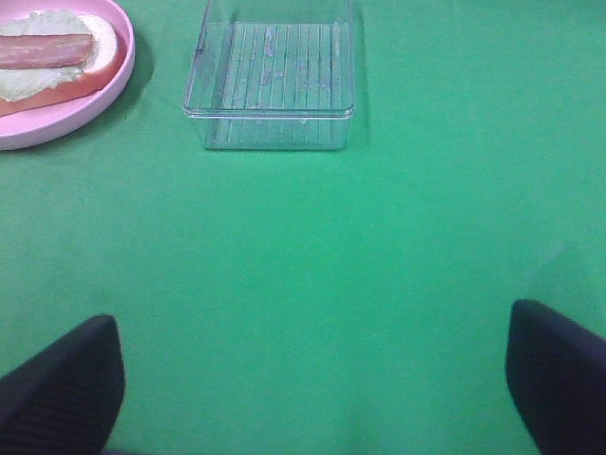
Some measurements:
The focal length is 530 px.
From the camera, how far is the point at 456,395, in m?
0.329 meters
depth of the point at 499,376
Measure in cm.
33.4 centimeters
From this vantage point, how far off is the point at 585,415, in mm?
92 millimeters
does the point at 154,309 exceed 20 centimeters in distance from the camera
yes
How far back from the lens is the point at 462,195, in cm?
41.0 centimeters
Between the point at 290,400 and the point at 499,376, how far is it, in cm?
13.1 centimeters
